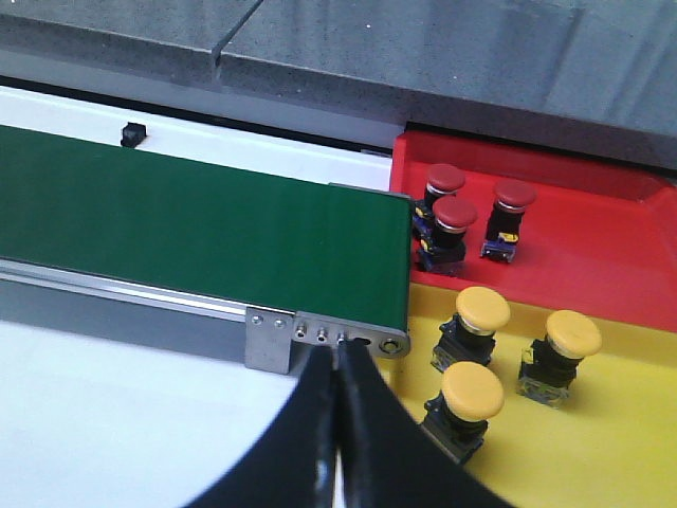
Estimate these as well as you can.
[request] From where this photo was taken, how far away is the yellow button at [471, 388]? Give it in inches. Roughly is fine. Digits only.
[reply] 12
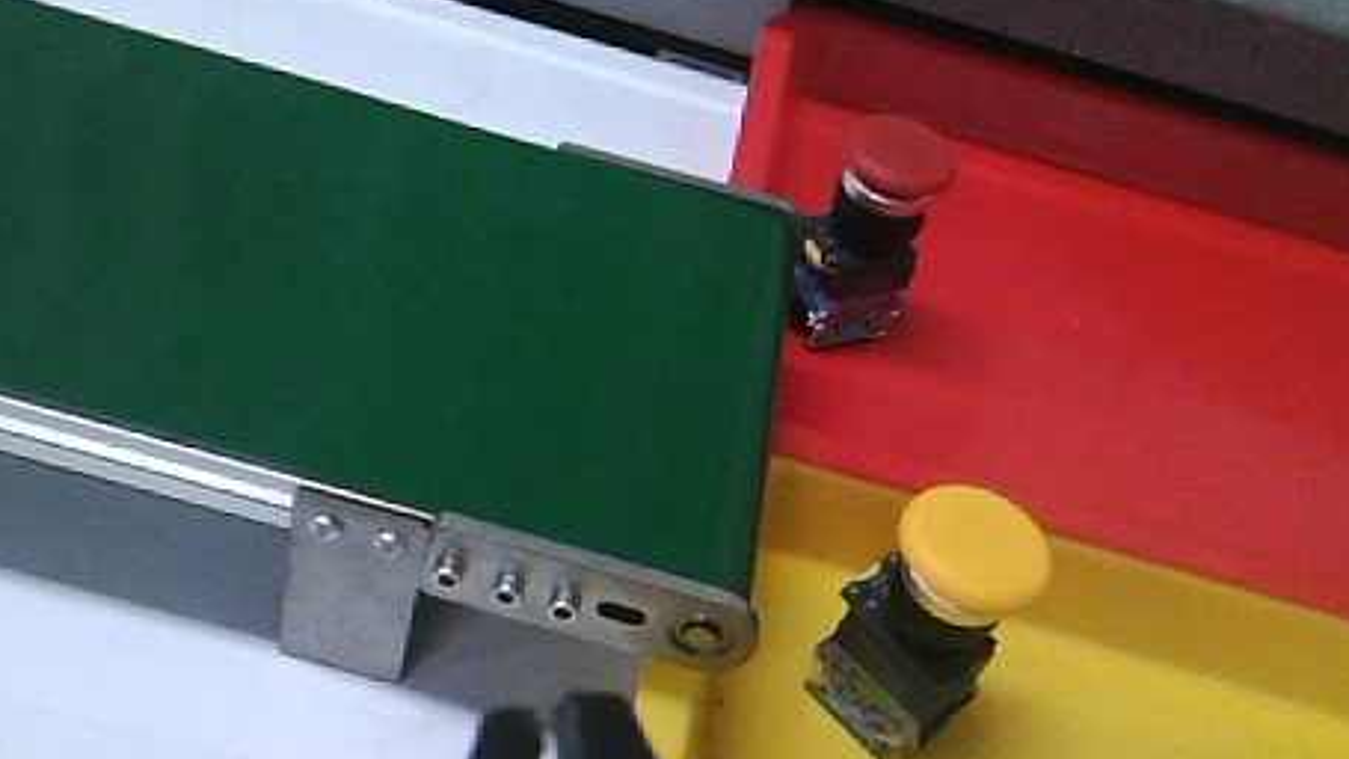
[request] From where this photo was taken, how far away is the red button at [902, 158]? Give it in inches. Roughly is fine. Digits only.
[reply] 18
